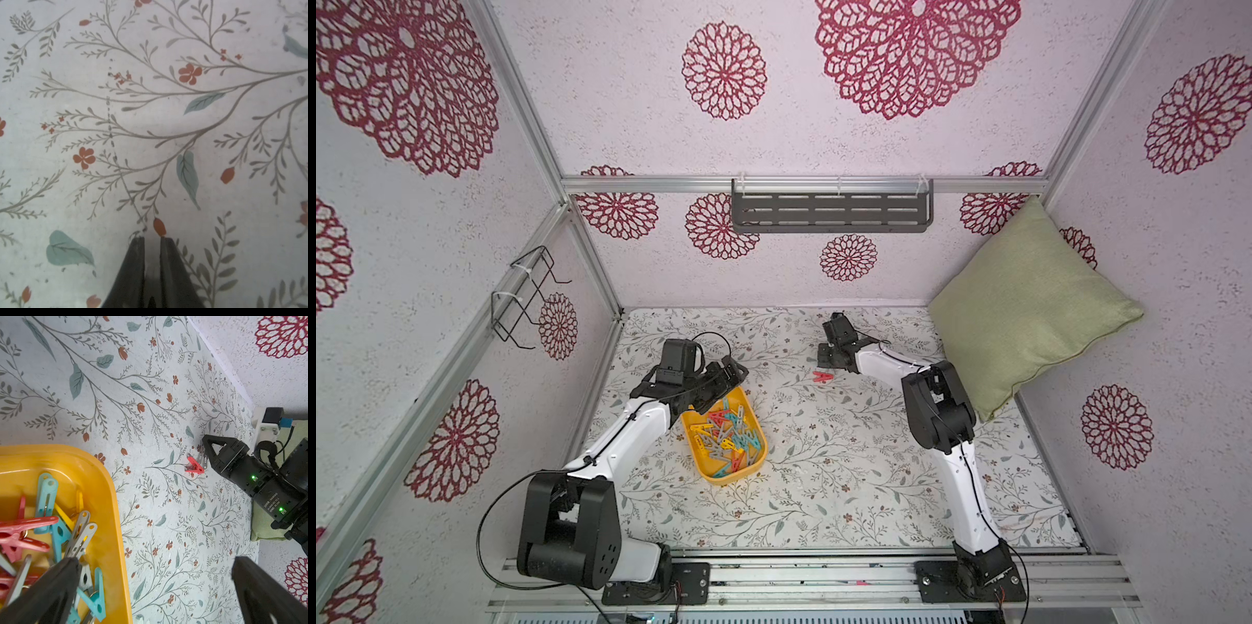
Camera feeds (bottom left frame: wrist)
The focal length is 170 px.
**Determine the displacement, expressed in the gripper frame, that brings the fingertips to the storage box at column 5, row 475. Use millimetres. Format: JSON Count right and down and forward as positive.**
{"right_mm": -143, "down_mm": -11, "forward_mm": 78}

